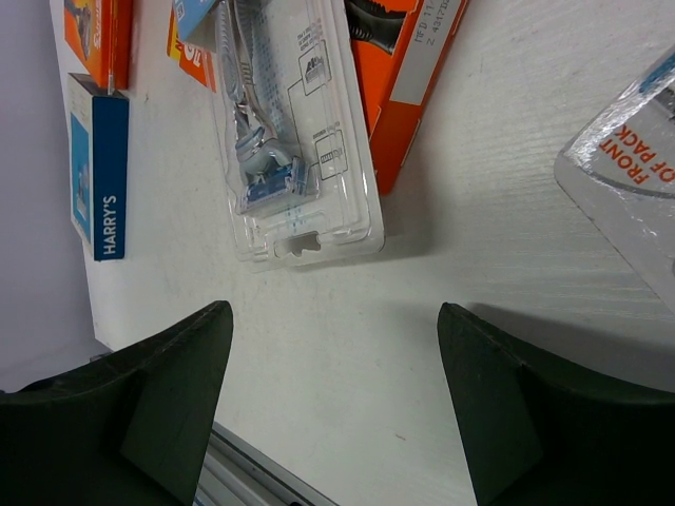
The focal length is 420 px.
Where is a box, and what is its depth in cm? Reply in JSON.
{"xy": [99, 115], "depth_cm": 41.0}
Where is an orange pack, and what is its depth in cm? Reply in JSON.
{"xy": [97, 25], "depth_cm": 39.3}
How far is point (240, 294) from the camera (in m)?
0.283
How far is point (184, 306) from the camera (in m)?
0.367
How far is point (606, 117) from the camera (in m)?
0.095
